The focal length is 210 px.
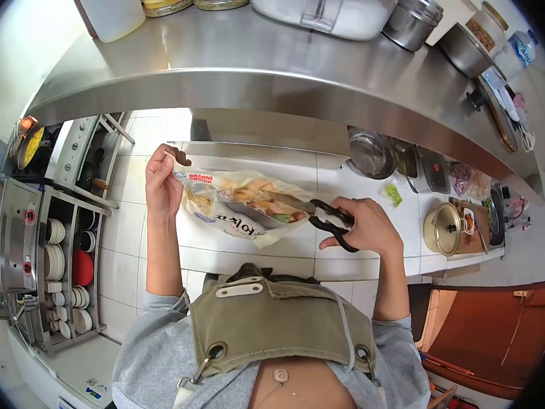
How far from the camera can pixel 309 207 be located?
330 mm

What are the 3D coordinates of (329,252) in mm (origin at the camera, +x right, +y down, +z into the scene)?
(154, 127, 535)

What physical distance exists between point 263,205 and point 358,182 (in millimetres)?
349

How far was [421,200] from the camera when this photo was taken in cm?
60.3

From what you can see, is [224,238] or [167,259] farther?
[224,238]

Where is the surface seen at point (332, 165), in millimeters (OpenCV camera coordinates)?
(174, -111, 581)

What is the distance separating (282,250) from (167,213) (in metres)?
0.294

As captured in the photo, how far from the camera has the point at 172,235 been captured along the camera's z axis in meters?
0.334

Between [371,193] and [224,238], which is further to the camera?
[371,193]

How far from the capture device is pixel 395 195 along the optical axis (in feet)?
1.919

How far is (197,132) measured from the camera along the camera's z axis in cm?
63.5

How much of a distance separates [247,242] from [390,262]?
32.7 cm

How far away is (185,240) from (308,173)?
1.212ft

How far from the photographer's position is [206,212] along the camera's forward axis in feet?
1.331

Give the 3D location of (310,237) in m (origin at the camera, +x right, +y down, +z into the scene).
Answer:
(0.097, 0.084, 0.528)

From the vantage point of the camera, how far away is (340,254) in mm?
538

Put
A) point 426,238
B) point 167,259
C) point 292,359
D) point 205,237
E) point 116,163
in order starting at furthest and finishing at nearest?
point 116,163 → point 426,238 → point 205,237 → point 167,259 → point 292,359

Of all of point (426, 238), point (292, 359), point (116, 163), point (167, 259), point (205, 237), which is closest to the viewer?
point (292, 359)

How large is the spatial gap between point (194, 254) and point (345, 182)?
453 millimetres

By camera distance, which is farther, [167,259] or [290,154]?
[290,154]

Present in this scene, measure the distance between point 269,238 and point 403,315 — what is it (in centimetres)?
33.0

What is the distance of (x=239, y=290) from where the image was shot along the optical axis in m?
0.264

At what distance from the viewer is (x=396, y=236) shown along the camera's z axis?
29.9cm
